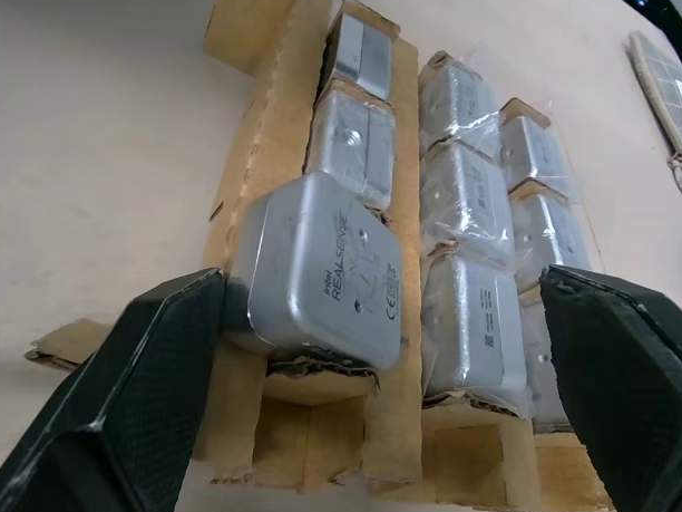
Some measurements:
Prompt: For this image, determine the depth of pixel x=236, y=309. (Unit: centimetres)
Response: 9.5 cm

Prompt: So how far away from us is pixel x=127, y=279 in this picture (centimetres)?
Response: 12.7 cm

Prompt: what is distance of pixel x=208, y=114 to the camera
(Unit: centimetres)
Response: 16.9 cm

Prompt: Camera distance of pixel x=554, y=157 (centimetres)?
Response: 19.7 cm

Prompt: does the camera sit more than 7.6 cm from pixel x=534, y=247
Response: Yes

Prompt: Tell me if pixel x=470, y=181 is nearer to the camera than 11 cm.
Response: No

